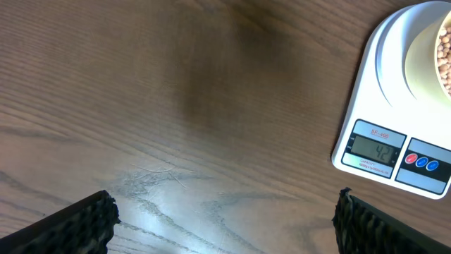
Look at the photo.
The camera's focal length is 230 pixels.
**In your own frame, how far and which ways do you need to move to touch the pale yellow bowl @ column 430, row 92? In centimeters, please.**
20.5 right, 0.3 up and 15.1 forward

**How much reach is still needed along the approach axis to get level with the white kitchen scale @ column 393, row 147? In centimeters, please. Just the number.**
15.8

**Sideways distance, fingertips to the white kitchen scale? In centimeters, please.**
19.5 right

